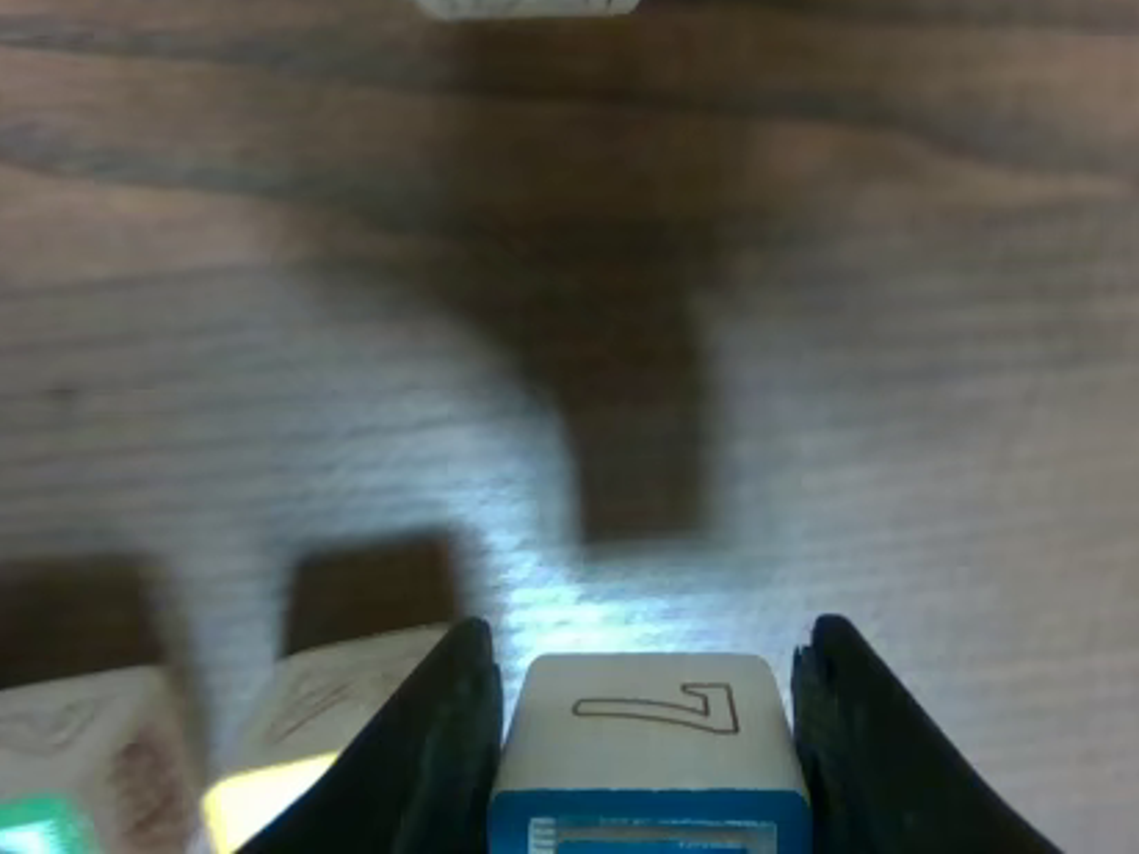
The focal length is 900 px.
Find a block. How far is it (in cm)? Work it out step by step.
Pixel: (645, 755)
Edge pixels: (504, 754), (794, 754)
Size in the image = 794 - 504 = 290 px
Actual size ≈ 2.7 cm
Depth = focal length * actual size / size in the image = 900 * 2.7 / 290 = 8.4 cm
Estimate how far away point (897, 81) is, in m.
0.131
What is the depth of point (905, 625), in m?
0.149
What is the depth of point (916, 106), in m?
0.132
